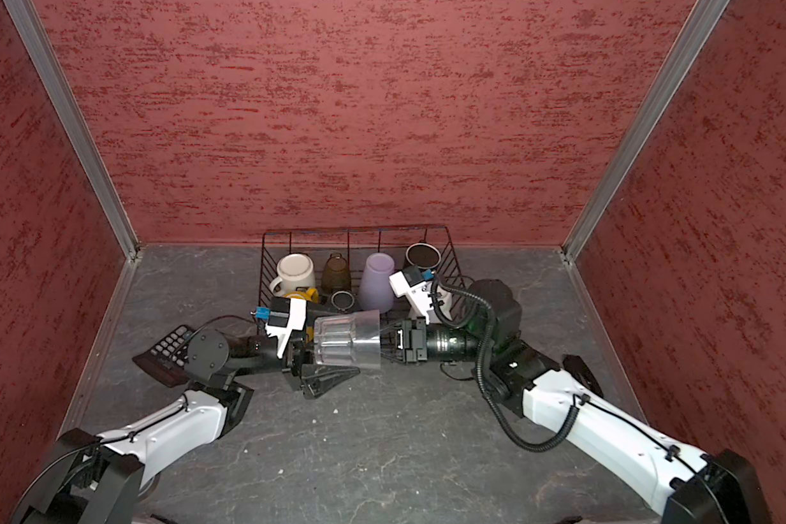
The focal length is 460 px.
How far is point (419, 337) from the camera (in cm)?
63.1
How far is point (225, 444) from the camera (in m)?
0.90
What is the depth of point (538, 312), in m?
1.10
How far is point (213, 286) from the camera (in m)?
1.15
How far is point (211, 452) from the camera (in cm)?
88.4
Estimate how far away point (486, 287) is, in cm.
61.6
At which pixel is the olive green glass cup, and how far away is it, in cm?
(336, 273), 105.4 cm
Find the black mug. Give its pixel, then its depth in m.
(426, 255), 1.064 m
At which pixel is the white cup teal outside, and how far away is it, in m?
(343, 299), 0.956 m
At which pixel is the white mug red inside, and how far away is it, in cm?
(294, 271), 104.6 cm
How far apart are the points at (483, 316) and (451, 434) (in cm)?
40.6
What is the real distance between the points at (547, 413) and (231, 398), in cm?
41.3
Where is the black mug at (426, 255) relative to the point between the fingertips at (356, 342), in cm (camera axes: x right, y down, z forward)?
18.3, -15.6, 40.8
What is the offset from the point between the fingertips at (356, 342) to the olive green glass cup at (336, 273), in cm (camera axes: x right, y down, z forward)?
-2.5, -11.4, 39.8
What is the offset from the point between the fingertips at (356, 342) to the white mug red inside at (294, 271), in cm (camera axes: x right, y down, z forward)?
-11.9, -11.7, 39.0
